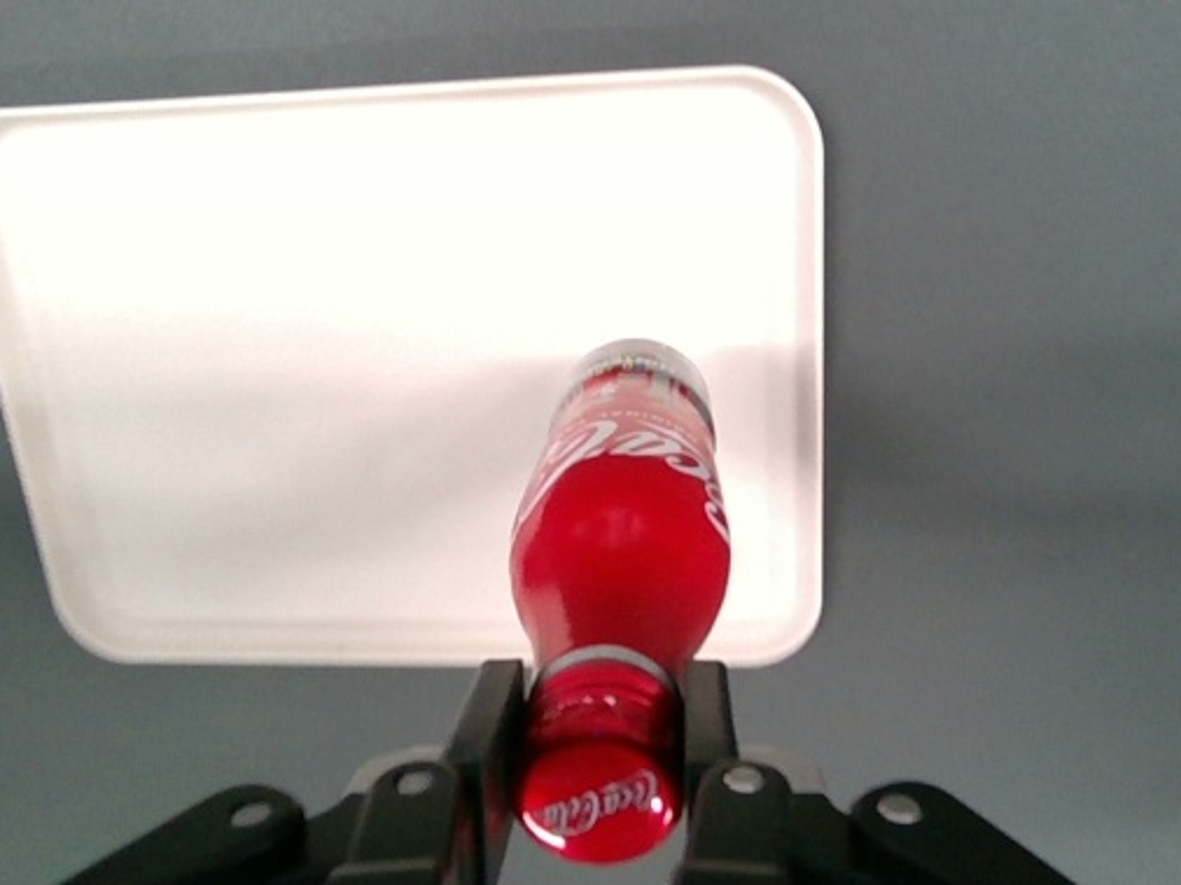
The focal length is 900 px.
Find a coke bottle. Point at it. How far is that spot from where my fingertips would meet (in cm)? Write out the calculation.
Where the fingertips would meet: at (592, 711), depth: about 15.5 cm
Coke bottle: at (619, 528), depth: about 18.3 cm
Ahead = object depth - fingertip depth = 18.3 - 15.5 = 2.8 cm
Right of the fingertips: about 0.4 cm
Down from the fingertips: about -2.8 cm
Straight-line distance = sqrt(ahead^2 + right^2 + down^2) = sqrt(2.8^2 + 0.4^2 + (-2.8)^2) = 4.0 cm
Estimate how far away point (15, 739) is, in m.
0.48
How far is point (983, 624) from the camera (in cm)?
42.6
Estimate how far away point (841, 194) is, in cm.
37.5
